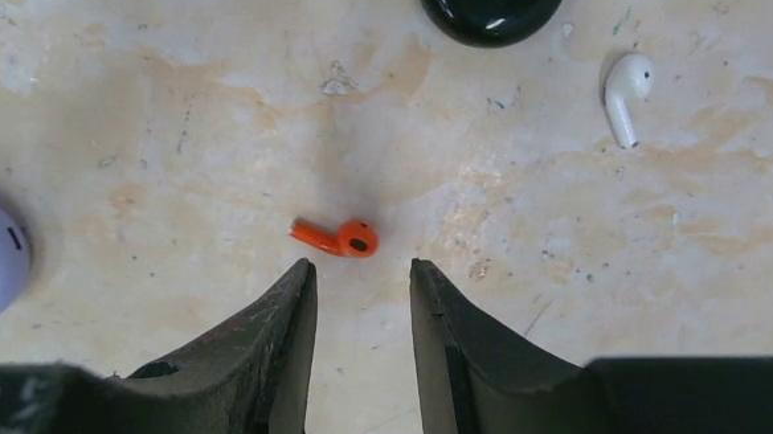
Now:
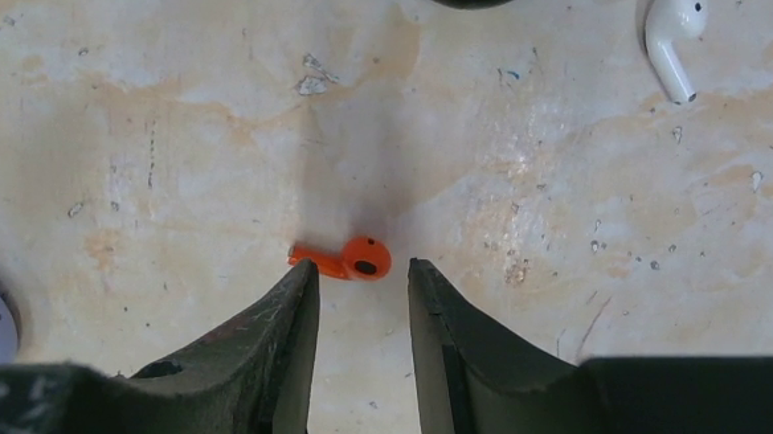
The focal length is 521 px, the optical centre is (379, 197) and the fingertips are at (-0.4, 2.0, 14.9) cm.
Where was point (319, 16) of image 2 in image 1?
[350, 31]
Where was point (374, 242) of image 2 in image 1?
[366, 226]
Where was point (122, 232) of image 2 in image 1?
[145, 188]
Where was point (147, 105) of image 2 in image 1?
[190, 81]
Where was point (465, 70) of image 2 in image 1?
[461, 95]
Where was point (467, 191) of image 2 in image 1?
[449, 194]
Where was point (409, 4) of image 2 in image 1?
[425, 34]
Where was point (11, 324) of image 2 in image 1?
[26, 257]
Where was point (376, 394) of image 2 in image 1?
[344, 362]
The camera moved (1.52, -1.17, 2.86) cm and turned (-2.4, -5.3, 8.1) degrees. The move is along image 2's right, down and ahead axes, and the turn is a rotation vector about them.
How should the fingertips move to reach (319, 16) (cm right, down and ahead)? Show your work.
Same point in image 1: (350, 31)
Lens distortion: small
Corrected for the turn = (350, 31) rotated by (2.4, 5.3, -8.1) degrees = (373, 10)
Shift in x = 373 - 319 = 54 px
Pixels from centre = 373 - 379 = -6 px
Depth = (focal length * move right - pixels from centre * move ahead) / shift = (521 * 1.52 - (-6) * 2.86) / 54 = (791.92 - (-17.16)) / 54 = 809.08 / 54 = 15.0 cm
Right of the camera = (x - centre x) * depth / focal length = (319 - 379) * 15.0 / 521 = -1.7 cm
Down from the camera = (y - centre y) * depth / focal length = (16 - 197) * 15.0 / 521 = -5.2 cm
Offset = (right, down, depth) - fingertips = (-1.7, -5.2, 15.0) - (-0.4, 2.0, 14.9) = (-1.3, -7.2, 0.1) cm
Is that point where the fingertips would close? no
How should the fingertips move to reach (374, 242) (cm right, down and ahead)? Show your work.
Same point in image 1: (366, 226)
Lens distortion: small
Corrected for the turn = (366, 226) rotated by (2.4, 5.3, -8.1) degrees = (417, 202)
Shift in x = 417 - 374 = 43 px
Pixels from centre = 417 - 379 = 38 px
Depth = (focal length * move right - pixels from centre * move ahead) / shift = (521 * 1.52 - 38 * 2.86) / 43 = (791.92 - 108.68) / 43 = 683.24 / 43 = 15.9 cm
Right of the camera = (x - centre x) * depth / focal length = (374 - 379) * 15.9 / 521 = -0.2 cm
Down from the camera = (y - centre y) * depth / focal length = (242 - 197) * 15.9 / 521 = 1.4 cm
Offset = (right, down, depth) - fingertips = (-0.2, 1.4, 15.9) - (-0.4, 2.0, 14.9) = (0.2, -0.6, 1.0) cm
Is that point where the fingertips would close? maybe
